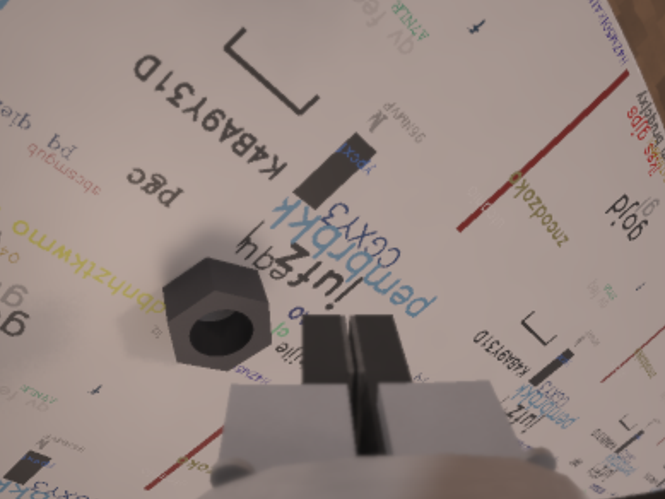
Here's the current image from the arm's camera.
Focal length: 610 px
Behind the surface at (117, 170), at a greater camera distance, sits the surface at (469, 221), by 54 mm.
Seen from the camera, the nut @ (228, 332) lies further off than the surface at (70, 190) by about 42 mm.
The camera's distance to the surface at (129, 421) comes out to 227 mm.
